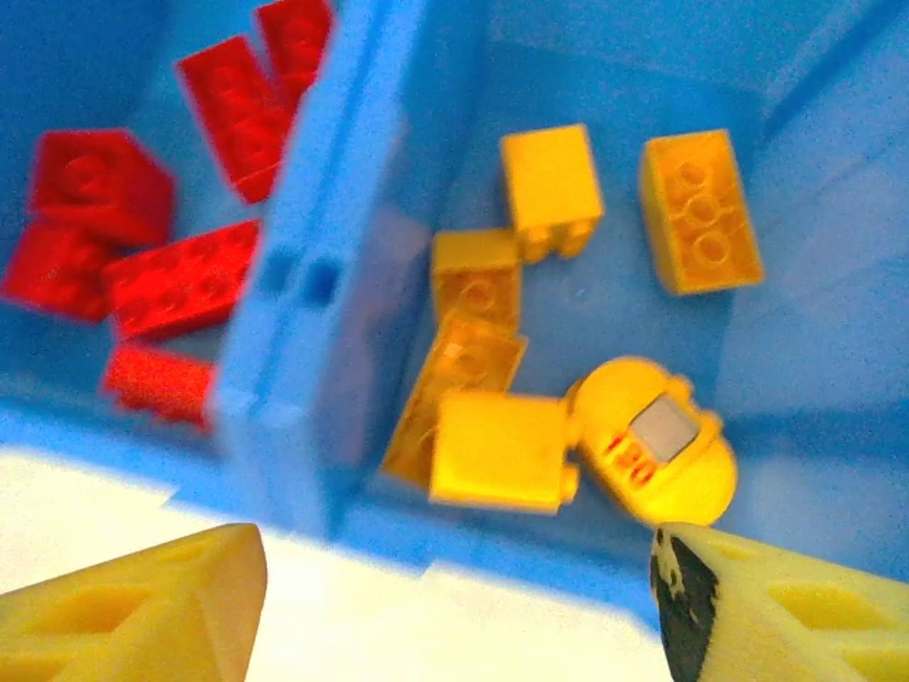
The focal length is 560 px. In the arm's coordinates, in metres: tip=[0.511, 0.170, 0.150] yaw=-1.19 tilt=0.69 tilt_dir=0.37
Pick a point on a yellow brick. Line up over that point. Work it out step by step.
Yellow brick: at (500, 444)
Where the gripper would land: (453, 517)
Offset right in the picture ≈ 0.015 m
Offset up in the picture ≈ 0.022 m
Picture right, in the arm's axes = (cos(yaw), sin(yaw)) = (cos(-1.19), sin(-1.19)) = (0.372, -0.928)
Picture up, in the arm's axes = (-sin(yaw), cos(yaw)) = (0.928, 0.372)
Move = offset right * picture right + offset up * picture up = 0.015 * (0.372, -0.928) + 0.022 * (0.928, 0.372) = (0.026, -0.006) m
New position = tip + move = (0.511, 0.170) + (0.026, -0.006) = (0.537, 0.164) m
Length of the move = sqrt(0.026^2 + (-0.006)^2) = 0.027 m
Lined up before moving (within 0.02 m)? 0.027 >= 0.02, so no
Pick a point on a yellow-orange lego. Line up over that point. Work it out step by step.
Yellow-orange lego: at (475, 262)
Where the gripper would land: (453, 517)
Offset right in the picture ≈ 0.010 m
Offset up in the picture ≈ 0.092 m
Picture right, in the arm's axes = (cos(yaw), sin(yaw)) = (cos(-1.19), sin(-1.19)) = (0.372, -0.928)
Picture up, in the arm's axes = (-sin(yaw), cos(yaw)) = (0.928, 0.372)
Move = offset right * picture right + offset up * picture up = 0.010 * (0.372, -0.928) + 0.092 * (0.928, 0.372) = (0.089, 0.025) m
New position = tip + move = (0.511, 0.170) + (0.089, 0.025) = (0.600, 0.195) m
Length of the move = sqrt(0.089^2 + 0.025^2) = 0.092 m
Lined up before moving (within 0.02 m)? 0.092 >= 0.02, so no
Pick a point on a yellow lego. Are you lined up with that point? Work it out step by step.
Yellow lego: at (692, 195)
Where the gripper would land: (453, 517)
Offset right in the picture ≈ 0.096 m
Offset up in the picture ≈ 0.118 m
Picture right, in the arm's axes = (cos(yaw), sin(yaw)) = (cos(-1.19), sin(-1.19)) = (0.372, -0.928)
Picture up, in the arm's axes = (-sin(yaw), cos(yaw)) = (0.928, 0.372)
Move = offset right * picture right + offset up * picture up = 0.096 * (0.372, -0.928) + 0.118 * (0.928, 0.372) = (0.145, -0.045) m
New position = tip + move = (0.511, 0.170) + (0.145, -0.045) = (0.656, 0.125) m
Length of the move = sqrt(0.145^2 + (-0.045)^2) = 0.152 m
Lined up (within 0.02 m)? 0.152 >= 0.02, so no
